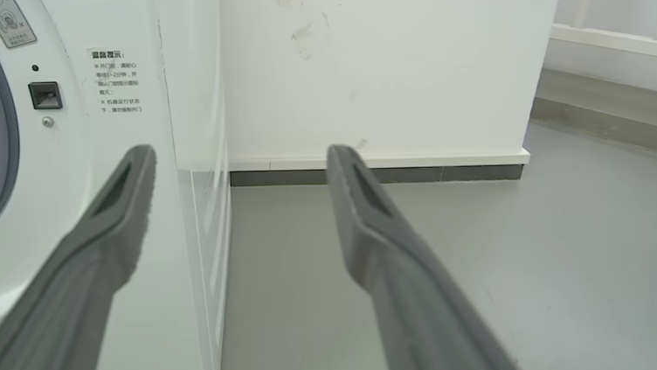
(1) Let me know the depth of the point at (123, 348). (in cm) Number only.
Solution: 43.7
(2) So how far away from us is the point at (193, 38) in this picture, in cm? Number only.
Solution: 41.0
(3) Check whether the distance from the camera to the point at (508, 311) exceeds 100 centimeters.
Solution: Nope.
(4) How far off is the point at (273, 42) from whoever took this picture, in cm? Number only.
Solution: 88.9
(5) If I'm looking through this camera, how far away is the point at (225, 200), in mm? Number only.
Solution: 810
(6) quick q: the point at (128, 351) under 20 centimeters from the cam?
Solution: Nope.
